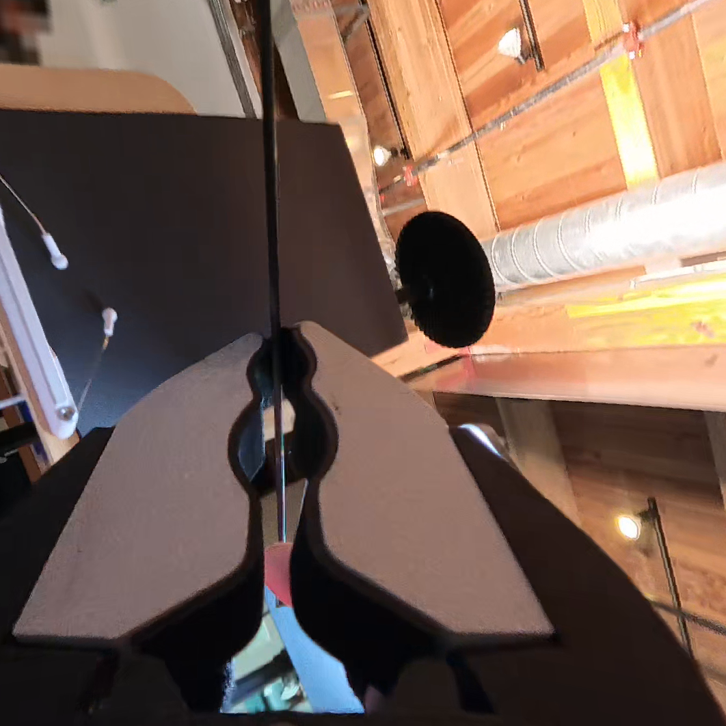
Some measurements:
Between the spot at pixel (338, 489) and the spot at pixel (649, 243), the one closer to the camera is the spot at pixel (338, 489).
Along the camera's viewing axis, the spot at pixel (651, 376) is 2.3 metres out.
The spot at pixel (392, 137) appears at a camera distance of 4.1 metres.
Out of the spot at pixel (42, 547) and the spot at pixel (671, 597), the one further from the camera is the spot at pixel (671, 597).
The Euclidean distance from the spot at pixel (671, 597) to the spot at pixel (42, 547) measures 4.0 metres.
